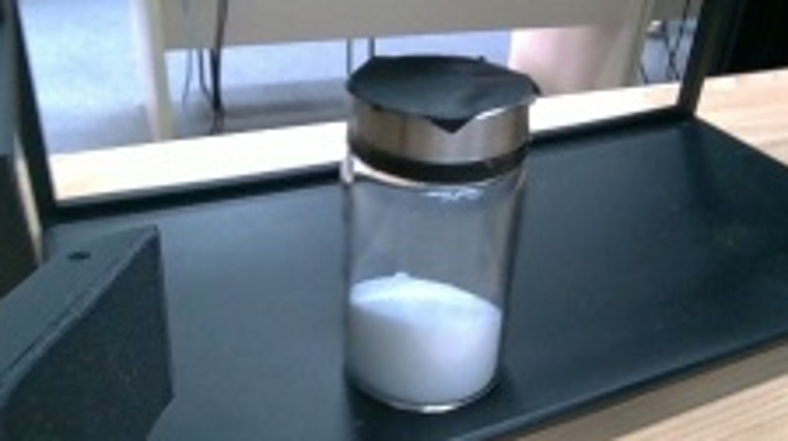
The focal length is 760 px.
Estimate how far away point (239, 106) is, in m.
2.121
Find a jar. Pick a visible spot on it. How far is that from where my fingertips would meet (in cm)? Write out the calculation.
Where the fingertips would meet: at (485, 260), depth ≈ 11.2 cm
Jar: at (439, 106), depth ≈ 20.9 cm
Forward = object depth − fingertip depth = 20.9 − 11.2 = 9.7 cm
Right of the fingertips ≈ -0.3 cm
Down from the fingertips ≈ -3.7 cm
Distance = √(forward² + right² + down²) = √(9.7² + (-0.3)² + (-3.7)²) = 10.4 cm
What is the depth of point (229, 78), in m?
2.299
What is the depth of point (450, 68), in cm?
23.5
